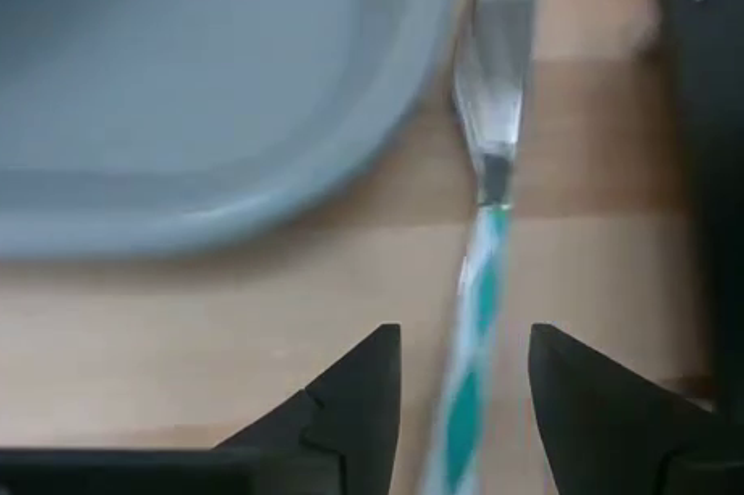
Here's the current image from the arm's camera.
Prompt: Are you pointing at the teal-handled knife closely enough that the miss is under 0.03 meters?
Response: No.

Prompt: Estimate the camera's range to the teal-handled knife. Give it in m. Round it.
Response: 0.13 meters.

